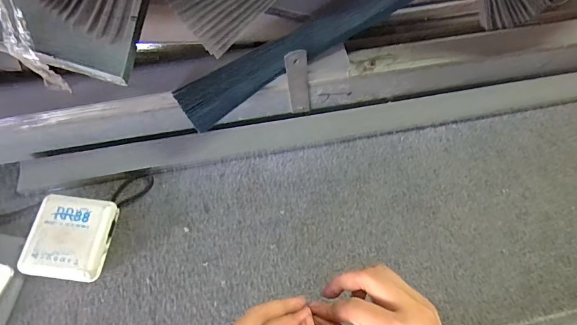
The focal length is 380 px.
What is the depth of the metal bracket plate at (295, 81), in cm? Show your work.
Edge pixels: (294, 50), (302, 112)
Physical size ≈ 7.7 cm
Apparent size = √((302 - 294)² + (112 - 50)²) = 63 px
Depth = focal length · physical size / apparent size = 380 · 7.7 / 63 = 46.4 cm
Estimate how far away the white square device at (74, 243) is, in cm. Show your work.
Edge pixels: (81, 197), (55, 278)
Physical size ≈ 9.9 cm
Apparent size = √((81 - 55)² + (278 - 197)²) = 85 px
Depth = focal length · physical size / apparent size = 380 · 9.9 / 85 = 44.3 cm
